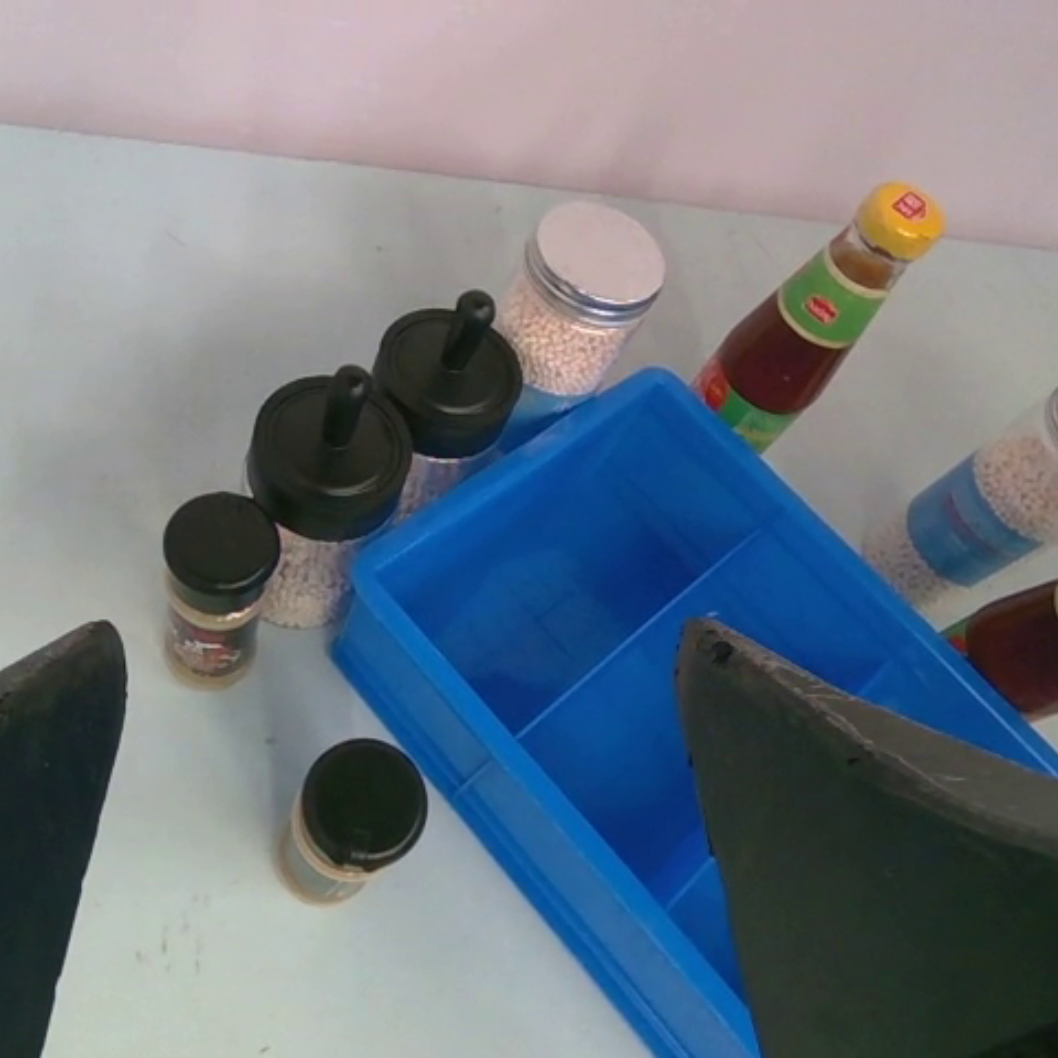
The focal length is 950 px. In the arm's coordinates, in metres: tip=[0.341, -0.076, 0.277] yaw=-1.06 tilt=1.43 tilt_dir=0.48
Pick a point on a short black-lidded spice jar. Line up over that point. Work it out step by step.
Short black-lidded spice jar: pixel (358, 816)
Spot straight below the gripper: (254, 919)
Gap right in the picture ≈ 0.023 m
Gap up in the picture ≈ 0.015 m
Picture right, in the arm's axes = (cos(yaw), sin(yaw)) = (cos(-1.06), sin(-1.06)) = (0.489, -0.872)
Picture up, in the arm's axes = (-sin(yaw), cos(yaw)) = (0.872, 0.489)
Move = gap right · picture right + gap up · picture up = 0.023 · (0.489, -0.872) + 0.015 · (0.872, 0.489) = (0.024, -0.013) m
New position = tip + move = (0.341, -0.076) + (0.024, -0.013) = (0.365, -0.089) m
Distance to move = √(0.024² + (-0.013)²) = 0.027 m
Lined up to begin with (within 0.02 m)? 0.027 ≥ 0.02, so no
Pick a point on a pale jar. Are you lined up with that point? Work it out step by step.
Pale jar: pixel (585, 287)
Spot straight below the gripper: (254, 919)
Gap right in the picture ≈ 0.100 m
Gap up in the picture ≈ 0.213 m
Picture right, in the arm's axes = (cos(yaw), sin(yaw)) = (cos(-1.06), sin(-1.06)) = (0.489, -0.872)
Picture up, in the arm's axes = (-sin(yaw), cos(yaw)) = (0.872, 0.489)
Move = gap right · picture right + gap up · picture up = 0.100 · (0.489, -0.872) + 0.213 · (0.872, 0.489) = (0.235, 0.017) m
New position = tip + move = (0.341, -0.076) + (0.235, 0.017) = (0.576, -0.059) m
Distance to move = √(0.235² + 0.017²) = 0.236 m
Lined up (within 0.02 m)? 0.236 ≥ 0.02, so no
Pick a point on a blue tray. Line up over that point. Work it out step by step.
Blue tray: pixel (505, 587)
Spot straight below the gripper: (254, 919)
Gap right in the picture ≈ 0.110 m
Gap up in the picture ≈ 0.155 m
Picture right, in the arm's axes = (cos(yaw), sin(yaw)) = (cos(-1.06), sin(-1.06)) = (0.489, -0.872)
Picture up, in the arm's axes = (-sin(yaw), cos(yaw)) = (0.872, 0.489)
Move = gap right · picture right + gap up · picture up = 0.110 · (0.489, -0.872) + 0.155 · (0.872, 0.489) = (0.189, -0.020) m
New position = tip + move = (0.341, -0.076) + (0.189, -0.020) = (0.530, -0.096) m
Distance to move = √(0.189² + (-0.020)²) = 0.190 m
Lined up to begin with (within 0.02 m)? 0.190 ≥ 0.02, so no
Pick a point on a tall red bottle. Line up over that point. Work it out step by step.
Tall red bottle: pixel (814, 331)
Spot straight below the gripper: (254, 919)
Gap right in the picture ≈ 0.218 m
Gap up in the picture ≈ 0.230 m
Picture right, in the arm's axes = (cos(yaw), sin(yaw)) = (cos(-1.06), sin(-1.06)) = (0.489, -0.872)
Picture up, in the arm's axes = (-sin(yaw), cos(yaw)) = (0.872, 0.489)
Move = gap right · picture right + gap up · picture up = 0.218 · (0.489, -0.872) + 0.230 · (0.872, 0.489) = (0.307, -0.078) m
New position = tip + move = (0.341, -0.076) + (0.307, -0.078) = (0.648, -0.154) m
Distance to move = √(0.307² + (-0.078)²) = 0.317 m
Lined up to begin with (within 0.02 m)? 0.317 ≥ 0.02, so no
